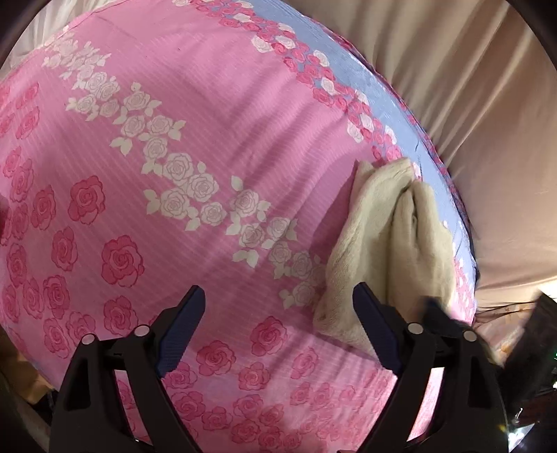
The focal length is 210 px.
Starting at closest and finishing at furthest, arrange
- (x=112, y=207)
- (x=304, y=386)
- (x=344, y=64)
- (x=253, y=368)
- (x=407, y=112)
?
(x=112, y=207)
(x=253, y=368)
(x=304, y=386)
(x=344, y=64)
(x=407, y=112)

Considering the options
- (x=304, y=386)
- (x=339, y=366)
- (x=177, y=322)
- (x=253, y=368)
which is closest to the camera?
(x=177, y=322)

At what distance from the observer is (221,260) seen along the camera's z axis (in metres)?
0.159

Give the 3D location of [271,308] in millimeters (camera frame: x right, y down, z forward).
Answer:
(-5, 70, 173)

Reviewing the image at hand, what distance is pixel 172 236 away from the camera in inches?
5.66

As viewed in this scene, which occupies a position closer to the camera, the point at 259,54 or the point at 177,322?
the point at 177,322

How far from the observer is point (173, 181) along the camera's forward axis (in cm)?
15.0

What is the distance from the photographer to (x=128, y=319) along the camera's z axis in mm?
117

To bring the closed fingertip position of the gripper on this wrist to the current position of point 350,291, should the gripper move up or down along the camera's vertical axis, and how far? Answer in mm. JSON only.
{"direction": "down", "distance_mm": 22}

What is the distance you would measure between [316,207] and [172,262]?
0.467 feet

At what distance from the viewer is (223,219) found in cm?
16.5

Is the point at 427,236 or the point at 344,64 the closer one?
the point at 427,236

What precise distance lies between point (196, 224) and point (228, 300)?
0.207 feet

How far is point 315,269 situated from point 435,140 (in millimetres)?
550

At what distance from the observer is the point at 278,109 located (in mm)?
209

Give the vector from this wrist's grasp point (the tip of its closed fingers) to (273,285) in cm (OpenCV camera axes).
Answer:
(-0.4, 1.5, 4.6)

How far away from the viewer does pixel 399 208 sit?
0.786 ft

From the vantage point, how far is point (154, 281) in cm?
13.2

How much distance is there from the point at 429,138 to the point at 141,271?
67.5 centimetres

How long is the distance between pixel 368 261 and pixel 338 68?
0.329 m

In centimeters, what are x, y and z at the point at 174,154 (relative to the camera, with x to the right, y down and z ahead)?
(-8.4, -5.9, 15.2)

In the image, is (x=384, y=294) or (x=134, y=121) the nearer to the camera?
(x=134, y=121)

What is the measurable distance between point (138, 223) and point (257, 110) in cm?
15.5

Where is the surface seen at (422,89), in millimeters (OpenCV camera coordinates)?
(348, -329, 342)

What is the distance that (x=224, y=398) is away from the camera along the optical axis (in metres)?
0.138

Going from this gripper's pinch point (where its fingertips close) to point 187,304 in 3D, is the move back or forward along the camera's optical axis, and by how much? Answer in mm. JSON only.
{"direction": "back", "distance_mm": 37}

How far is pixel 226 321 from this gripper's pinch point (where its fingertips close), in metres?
0.060
